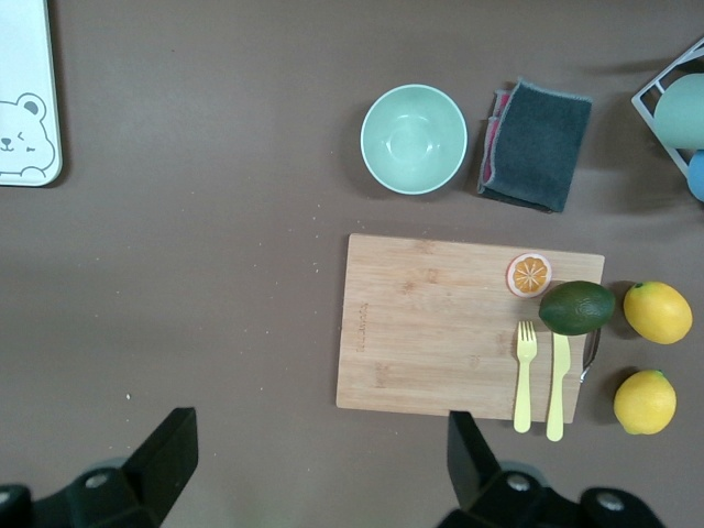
Tell me if the blue bowl at pixel <414, 129> is up or down from the cutting board at pixel <431, 312> in this photo. Answer in JSON.
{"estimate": "up"}
Is the blue bowl at pixel <414, 129> too wide to be grasped by fingers that can open only to 2 inches? Answer in JSON.
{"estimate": true}
